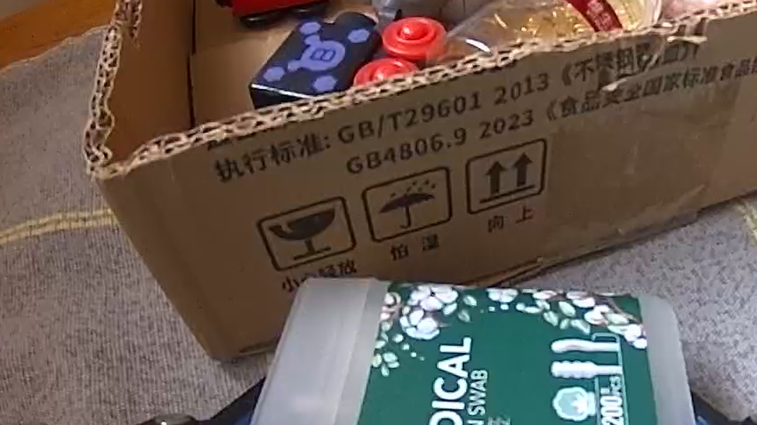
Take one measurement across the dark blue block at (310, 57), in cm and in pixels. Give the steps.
True size: about 3.7 cm
Opposite edges: (258, 70), (380, 42)
Apparent size = sqrt((380 - 258)^2 + (70 - 42)^2) = 125 px
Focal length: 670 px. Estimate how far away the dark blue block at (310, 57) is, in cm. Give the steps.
Depth = focal length * true size / apparent size = 670 * 3.7 / 125 = 19.8 cm
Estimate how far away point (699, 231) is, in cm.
20.2
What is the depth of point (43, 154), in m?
0.226
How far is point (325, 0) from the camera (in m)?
0.254
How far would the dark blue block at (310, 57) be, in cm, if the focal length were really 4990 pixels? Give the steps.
Depth = focal length * true size / apparent size = 4990 * 3.7 / 125 = 147.7 cm
